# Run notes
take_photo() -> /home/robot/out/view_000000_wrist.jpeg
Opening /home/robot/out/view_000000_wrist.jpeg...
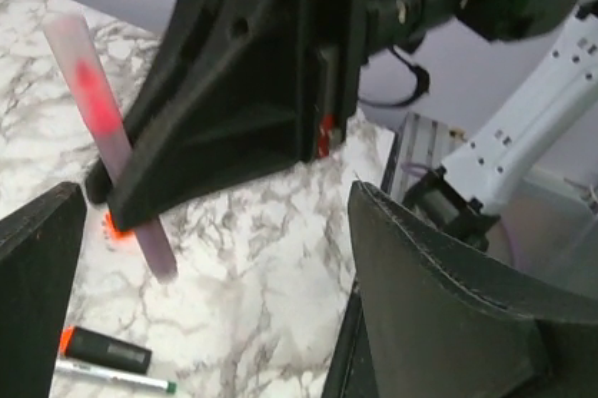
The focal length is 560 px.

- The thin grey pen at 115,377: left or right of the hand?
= left
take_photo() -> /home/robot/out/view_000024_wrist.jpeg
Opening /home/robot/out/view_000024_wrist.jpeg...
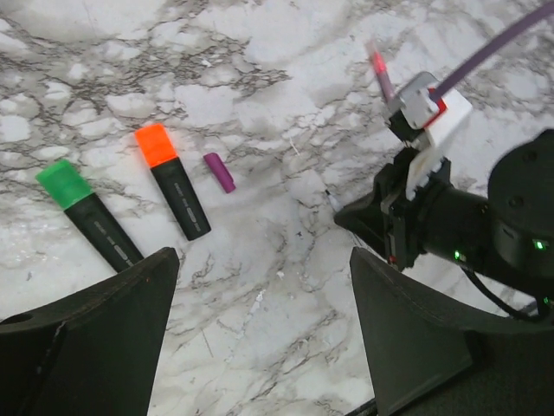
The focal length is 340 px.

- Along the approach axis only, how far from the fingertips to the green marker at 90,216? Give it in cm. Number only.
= 9.0
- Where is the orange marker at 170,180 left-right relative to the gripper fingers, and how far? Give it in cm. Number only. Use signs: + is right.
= -8.8
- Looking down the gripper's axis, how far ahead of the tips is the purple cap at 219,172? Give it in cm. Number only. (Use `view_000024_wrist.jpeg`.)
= 15.4
